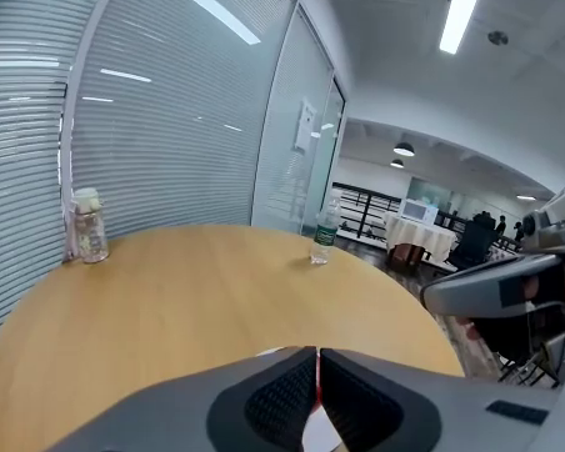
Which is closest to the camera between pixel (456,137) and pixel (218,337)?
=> Pixel (218,337).
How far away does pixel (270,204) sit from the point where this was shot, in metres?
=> 1.63 m.
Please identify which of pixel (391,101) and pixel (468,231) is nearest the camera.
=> Pixel (468,231).
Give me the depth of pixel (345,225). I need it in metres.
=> 3.68 m.
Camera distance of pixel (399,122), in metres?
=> 2.57 m.
